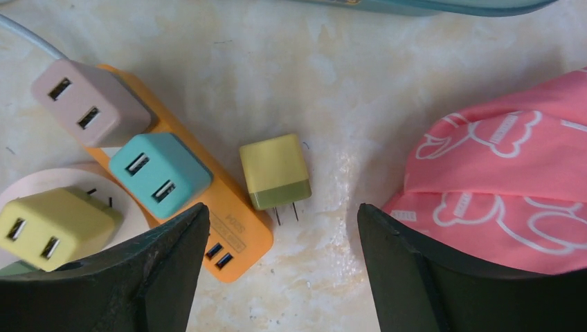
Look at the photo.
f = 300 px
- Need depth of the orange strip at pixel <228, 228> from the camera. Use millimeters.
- ~195 millimeters
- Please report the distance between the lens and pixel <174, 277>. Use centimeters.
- ~10.2 centimeters
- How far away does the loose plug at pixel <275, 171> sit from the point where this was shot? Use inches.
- ~7.7 inches
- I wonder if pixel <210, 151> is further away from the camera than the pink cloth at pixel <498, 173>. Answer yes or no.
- yes
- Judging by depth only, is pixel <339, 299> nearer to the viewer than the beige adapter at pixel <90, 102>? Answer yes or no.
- no
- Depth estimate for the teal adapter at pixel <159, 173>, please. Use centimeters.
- ~14.4 centimeters
